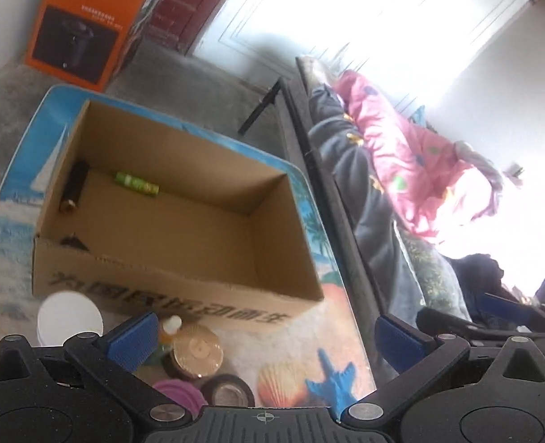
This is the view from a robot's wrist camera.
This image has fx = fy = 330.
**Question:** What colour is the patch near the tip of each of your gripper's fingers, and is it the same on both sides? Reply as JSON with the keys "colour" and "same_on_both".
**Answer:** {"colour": "blue", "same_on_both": true}

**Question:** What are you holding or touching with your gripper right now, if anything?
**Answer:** My gripper doesn't appear to be holding anything; its fingers look open and empty.

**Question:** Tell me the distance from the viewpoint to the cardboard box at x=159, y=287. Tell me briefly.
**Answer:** About 28.6 cm from the camera.

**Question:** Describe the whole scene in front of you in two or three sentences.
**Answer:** An open brown cardboard box sits on a colourful printed surface, with a small green item and some dark items inside it. Several small round objects, including a white one and a purple one, lie between the box and my gripper. To the right is a rail or rack with grey and pink fabric on it, and an orange box stands in the upper left.

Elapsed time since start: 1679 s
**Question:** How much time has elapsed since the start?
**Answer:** 1679 seconds have elapsed since the start.

